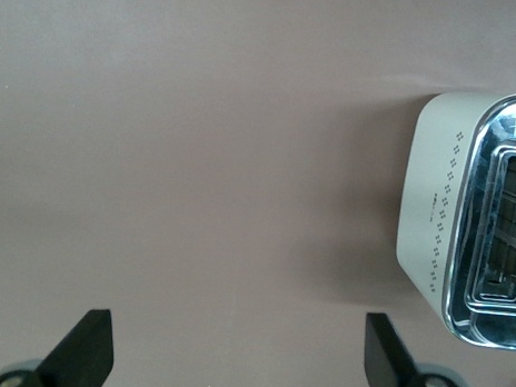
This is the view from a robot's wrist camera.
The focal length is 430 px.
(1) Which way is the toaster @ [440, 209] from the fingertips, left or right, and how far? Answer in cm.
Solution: 18.5 cm right.
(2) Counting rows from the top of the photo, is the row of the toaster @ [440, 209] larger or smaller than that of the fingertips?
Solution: Smaller.
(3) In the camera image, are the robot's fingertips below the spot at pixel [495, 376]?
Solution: No.
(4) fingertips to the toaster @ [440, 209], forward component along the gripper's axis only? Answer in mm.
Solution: 269 mm.
